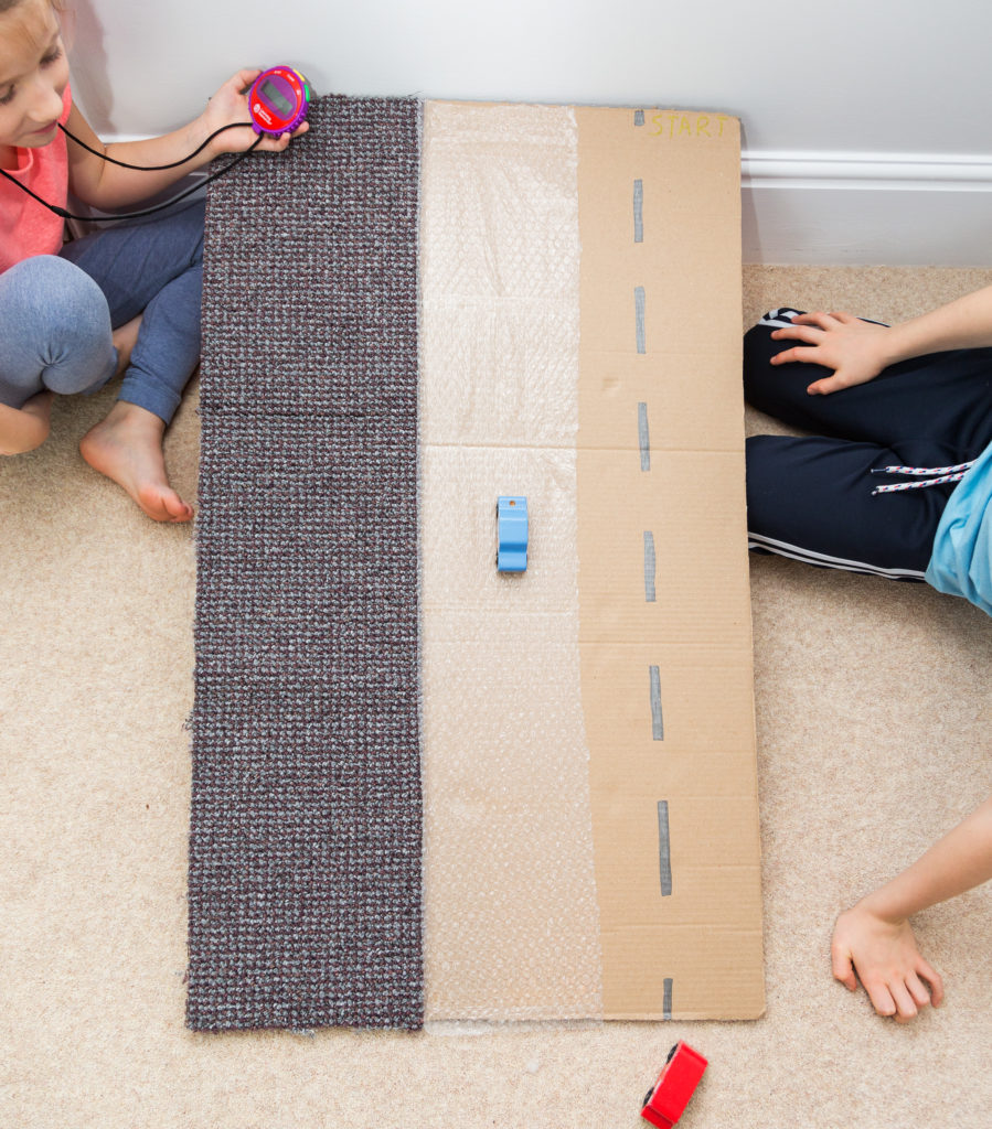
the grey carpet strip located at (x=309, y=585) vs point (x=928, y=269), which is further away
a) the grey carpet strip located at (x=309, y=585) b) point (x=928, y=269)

b) point (x=928, y=269)

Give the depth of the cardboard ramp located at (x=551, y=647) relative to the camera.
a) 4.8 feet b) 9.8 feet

a) 4.8 feet

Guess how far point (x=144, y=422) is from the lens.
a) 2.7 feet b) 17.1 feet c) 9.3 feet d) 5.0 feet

d) 5.0 feet

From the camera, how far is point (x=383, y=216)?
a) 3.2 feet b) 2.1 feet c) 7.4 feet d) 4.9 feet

d) 4.9 feet

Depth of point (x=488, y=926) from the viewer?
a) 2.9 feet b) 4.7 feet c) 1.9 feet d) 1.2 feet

b) 4.7 feet

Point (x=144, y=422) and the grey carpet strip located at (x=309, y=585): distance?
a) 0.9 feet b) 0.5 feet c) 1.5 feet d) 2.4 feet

a) 0.9 feet

